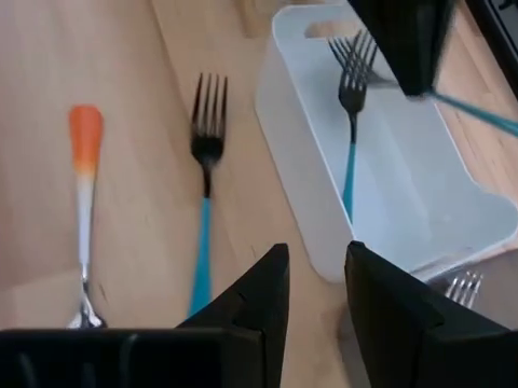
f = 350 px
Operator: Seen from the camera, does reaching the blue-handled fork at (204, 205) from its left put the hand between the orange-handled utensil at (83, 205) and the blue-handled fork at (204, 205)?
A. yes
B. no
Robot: A
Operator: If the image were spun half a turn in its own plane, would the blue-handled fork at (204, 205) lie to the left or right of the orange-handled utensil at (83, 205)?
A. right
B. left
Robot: B
